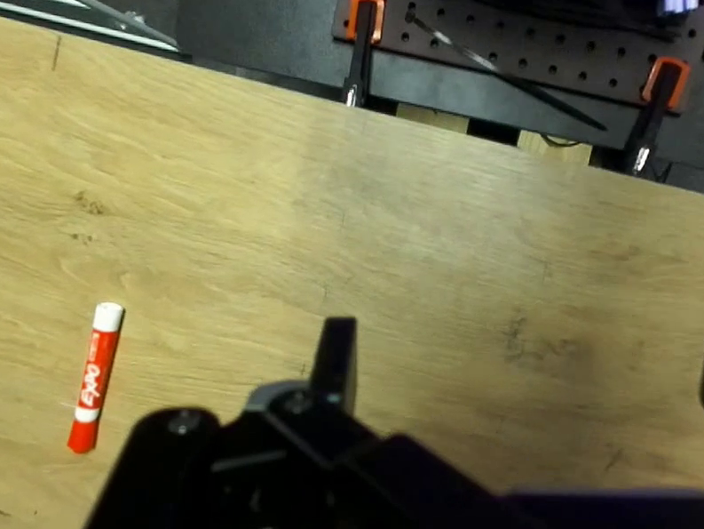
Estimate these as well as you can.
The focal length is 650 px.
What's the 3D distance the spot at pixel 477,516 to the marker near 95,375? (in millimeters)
approx. 490 mm
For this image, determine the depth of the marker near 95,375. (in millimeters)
approx. 520 mm
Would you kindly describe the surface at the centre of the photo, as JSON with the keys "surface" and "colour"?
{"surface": "wood-grain tabletop", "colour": "light brown"}
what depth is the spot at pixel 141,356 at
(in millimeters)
approx. 516 mm
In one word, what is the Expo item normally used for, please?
Writing
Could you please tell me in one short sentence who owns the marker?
I'm sorry, but I can't tell who owns it from the photo.
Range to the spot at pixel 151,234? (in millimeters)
approx. 503 mm
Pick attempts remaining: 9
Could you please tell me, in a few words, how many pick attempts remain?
9 pick attempts remain.
